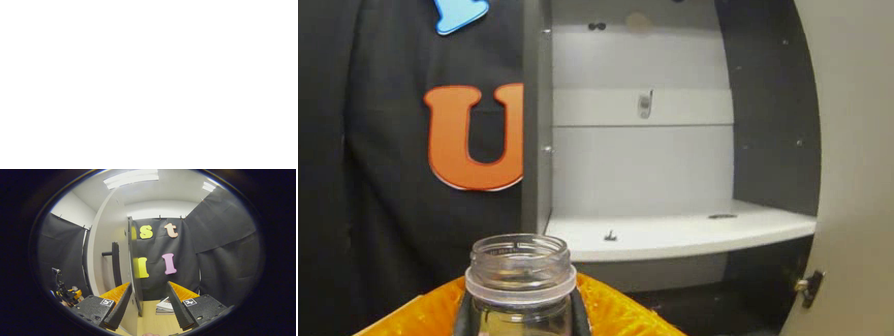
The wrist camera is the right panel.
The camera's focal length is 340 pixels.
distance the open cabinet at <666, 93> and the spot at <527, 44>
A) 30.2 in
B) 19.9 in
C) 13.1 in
C) 13.1 in

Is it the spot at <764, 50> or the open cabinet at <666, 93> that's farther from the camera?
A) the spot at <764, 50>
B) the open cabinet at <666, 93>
B) the open cabinet at <666, 93>

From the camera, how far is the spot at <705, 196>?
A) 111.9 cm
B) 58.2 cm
B) 58.2 cm

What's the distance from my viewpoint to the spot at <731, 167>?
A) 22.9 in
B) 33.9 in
A) 22.9 in

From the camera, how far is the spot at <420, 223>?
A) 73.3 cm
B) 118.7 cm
A) 73.3 cm

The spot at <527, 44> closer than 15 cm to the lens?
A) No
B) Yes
A) No

